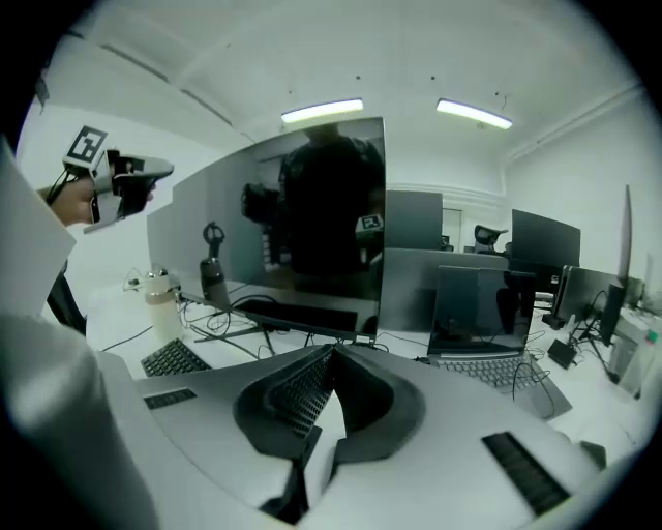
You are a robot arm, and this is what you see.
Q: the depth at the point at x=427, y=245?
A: 1.9 ft
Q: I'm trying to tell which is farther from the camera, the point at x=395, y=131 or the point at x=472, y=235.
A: The point at x=472, y=235
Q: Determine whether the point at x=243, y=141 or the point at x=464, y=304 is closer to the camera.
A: The point at x=464, y=304
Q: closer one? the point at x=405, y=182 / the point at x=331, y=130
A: The point at x=331, y=130
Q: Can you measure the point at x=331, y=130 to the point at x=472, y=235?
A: 14.1 ft
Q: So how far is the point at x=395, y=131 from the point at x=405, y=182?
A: 4.0 ft
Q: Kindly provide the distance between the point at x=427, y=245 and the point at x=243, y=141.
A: 12.9 ft
